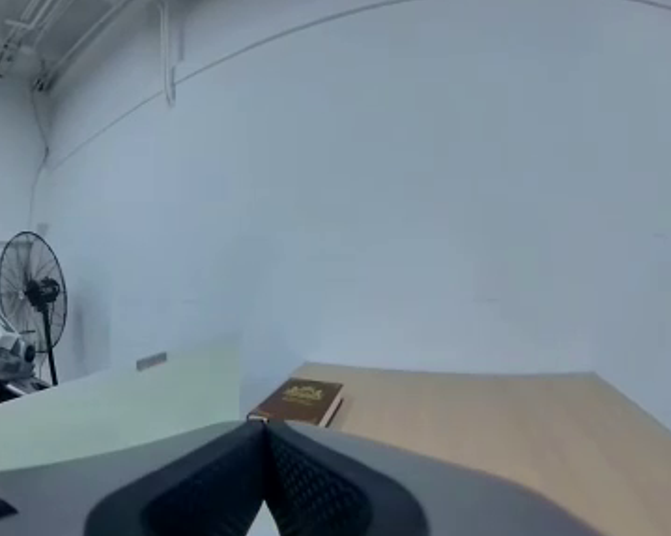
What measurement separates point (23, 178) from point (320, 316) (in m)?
2.76

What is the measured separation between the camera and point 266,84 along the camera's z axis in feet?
3.49

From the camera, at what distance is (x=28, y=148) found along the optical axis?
1471 mm

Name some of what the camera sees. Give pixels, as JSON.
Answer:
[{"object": "raised cover", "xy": [109, 409]}]

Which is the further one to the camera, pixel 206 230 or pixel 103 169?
pixel 103 169

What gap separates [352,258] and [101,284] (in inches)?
60.43

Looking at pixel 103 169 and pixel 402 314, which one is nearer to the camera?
pixel 402 314

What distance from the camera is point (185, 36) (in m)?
1.21

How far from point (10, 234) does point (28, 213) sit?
0.817 feet

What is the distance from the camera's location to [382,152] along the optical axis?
3.132 ft

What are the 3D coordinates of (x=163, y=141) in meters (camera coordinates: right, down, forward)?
(-0.848, -0.676, 1.212)

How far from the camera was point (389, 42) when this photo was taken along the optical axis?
93.5cm

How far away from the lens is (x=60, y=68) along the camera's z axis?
145.4cm

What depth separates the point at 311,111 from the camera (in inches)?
40.05

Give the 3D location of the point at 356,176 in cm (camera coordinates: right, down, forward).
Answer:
(7.7, -31.7, 97.9)

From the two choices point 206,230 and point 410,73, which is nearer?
point 410,73

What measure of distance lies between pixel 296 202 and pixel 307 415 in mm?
747

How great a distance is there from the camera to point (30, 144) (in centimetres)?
148.4
